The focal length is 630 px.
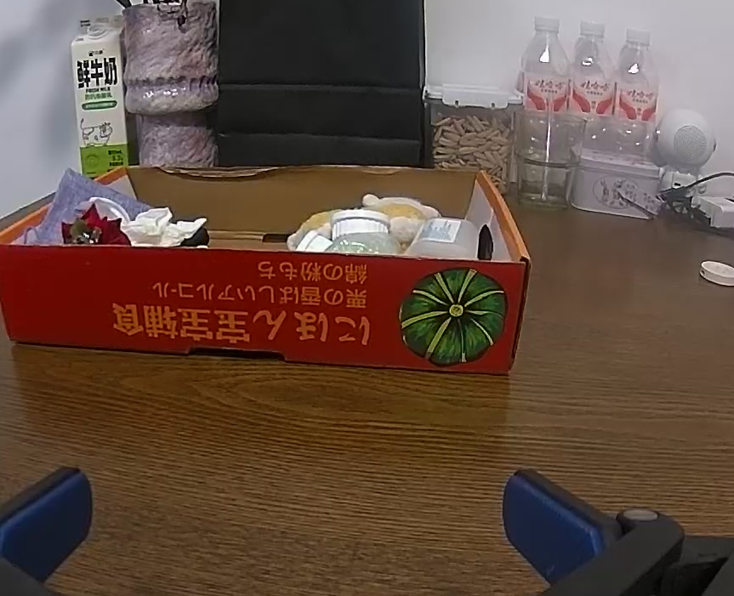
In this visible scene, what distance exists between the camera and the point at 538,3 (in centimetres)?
76.3

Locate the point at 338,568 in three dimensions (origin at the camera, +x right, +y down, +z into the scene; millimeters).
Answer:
(-9, 105, 230)

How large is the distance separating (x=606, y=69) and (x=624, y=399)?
1.876ft

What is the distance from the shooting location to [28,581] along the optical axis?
0.062 metres

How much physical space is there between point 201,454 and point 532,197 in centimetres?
54.2

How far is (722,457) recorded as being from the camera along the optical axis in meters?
0.293

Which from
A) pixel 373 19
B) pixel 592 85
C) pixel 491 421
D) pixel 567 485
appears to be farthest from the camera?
pixel 592 85

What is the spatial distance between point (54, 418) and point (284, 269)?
151 mm

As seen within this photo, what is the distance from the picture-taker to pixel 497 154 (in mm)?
749

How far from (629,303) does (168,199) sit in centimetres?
41.8

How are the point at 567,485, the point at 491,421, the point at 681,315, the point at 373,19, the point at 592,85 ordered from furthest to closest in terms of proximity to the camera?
the point at 592,85
the point at 373,19
the point at 681,315
the point at 491,421
the point at 567,485

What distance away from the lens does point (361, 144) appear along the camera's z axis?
2.492 feet

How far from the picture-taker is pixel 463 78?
32.31 inches

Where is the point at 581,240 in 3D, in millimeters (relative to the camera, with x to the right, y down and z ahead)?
(218, -59, 615)

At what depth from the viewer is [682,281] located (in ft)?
1.727

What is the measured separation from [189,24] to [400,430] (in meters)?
0.637

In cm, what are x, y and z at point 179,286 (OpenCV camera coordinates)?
(-10.7, -0.7, 35.2)

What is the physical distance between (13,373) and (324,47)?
21.33 inches

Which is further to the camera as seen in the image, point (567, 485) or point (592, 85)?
point (592, 85)

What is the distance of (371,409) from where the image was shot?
0.334 m

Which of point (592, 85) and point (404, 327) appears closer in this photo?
point (404, 327)

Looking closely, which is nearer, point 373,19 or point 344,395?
point 344,395

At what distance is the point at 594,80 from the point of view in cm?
75.8
